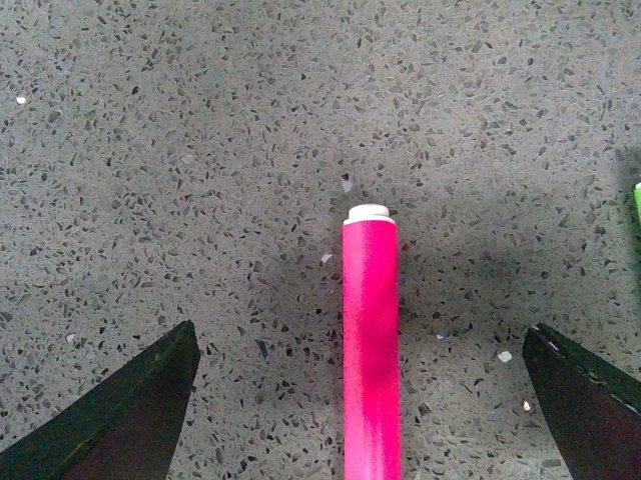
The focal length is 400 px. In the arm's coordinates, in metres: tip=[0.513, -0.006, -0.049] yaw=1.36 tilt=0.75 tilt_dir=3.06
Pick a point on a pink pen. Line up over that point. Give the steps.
Pink pen: pixel (371, 254)
Going straight down, the gripper lands at: (352, 334)
Gap right in the picture ≈ 0.006 m
Gap up in the picture ≈ 0.022 m
Picture right, in the arm's axes = (cos(yaw), sin(yaw)) = (cos(1.36), sin(1.36)) = (0.209, 0.978)
Picture up, in the arm's axes = (-sin(yaw), cos(yaw)) = (-0.978, 0.209)
Move = gap right × picture right + gap up × picture up = 0.006 × (0.209, 0.978) + 0.022 × (-0.978, 0.209) = (-0.020, 0.010) m
Target = tip + move = (0.513, -0.006) + (-0.020, 0.010) = (0.493, 0.004) m
Distance to move = √((-0.020)² + 0.010²) = 0.022 m
Already lined up (within 0.02 m)? 0.022 ≥ 0.02, so no
